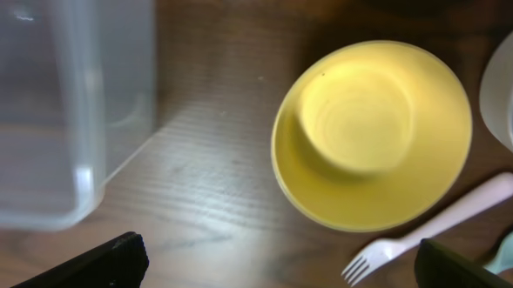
The arm's lateral step to align the jaws with the yellow bowl at (372, 130) is 71 millimetres to the right.
The left/right gap between the gripper fingers and the white plastic fork at (384, 249) measures 94 millimetres to the right.
In the pointing direction, the distance still to close between the jaws and the white plastic fork at (384, 249) is 119 millimetres.
Looking down the gripper's axis, the fingertips are behind the yellow bowl at (372, 130) by 128 millimetres.
